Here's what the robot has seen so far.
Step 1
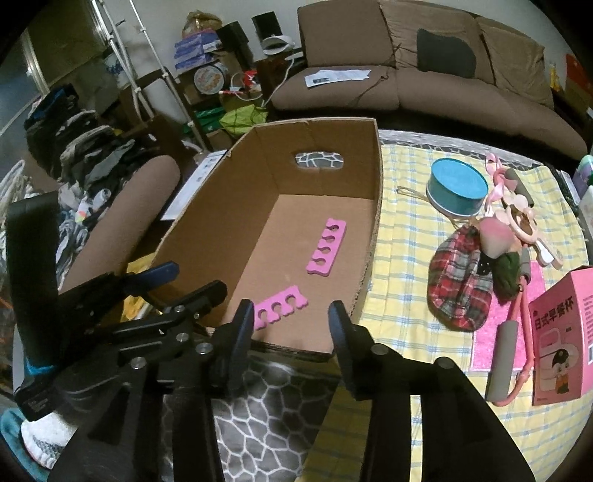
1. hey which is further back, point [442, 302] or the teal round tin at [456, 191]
The teal round tin at [456, 191]
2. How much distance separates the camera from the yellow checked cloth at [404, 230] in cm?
About 31.8 centimetres
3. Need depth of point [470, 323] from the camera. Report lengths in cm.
About 19.1 centimetres
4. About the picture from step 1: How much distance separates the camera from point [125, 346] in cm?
About 8.3 centimetres
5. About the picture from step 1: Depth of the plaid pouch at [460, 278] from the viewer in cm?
About 21.9 centimetres
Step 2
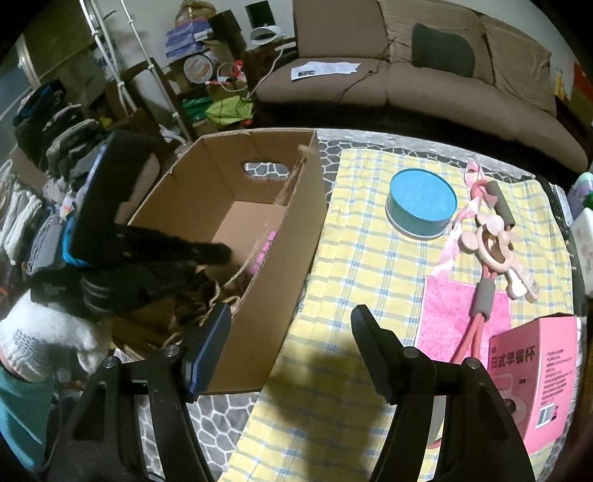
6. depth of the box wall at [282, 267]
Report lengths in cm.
About 20.4 centimetres
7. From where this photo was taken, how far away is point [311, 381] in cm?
About 23.6 centimetres
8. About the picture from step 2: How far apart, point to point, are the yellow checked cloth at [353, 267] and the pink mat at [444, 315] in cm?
About 14.4 centimetres
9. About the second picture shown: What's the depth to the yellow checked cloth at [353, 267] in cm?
About 30.4 centimetres
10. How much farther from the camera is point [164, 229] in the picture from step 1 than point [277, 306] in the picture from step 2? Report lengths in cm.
56.3 centimetres
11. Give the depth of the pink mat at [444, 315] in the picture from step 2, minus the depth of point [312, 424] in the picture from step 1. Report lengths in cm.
3.1 centimetres
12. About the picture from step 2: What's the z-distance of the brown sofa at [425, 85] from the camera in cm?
About 65.2 centimetres
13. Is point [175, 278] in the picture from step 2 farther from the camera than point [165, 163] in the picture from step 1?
No
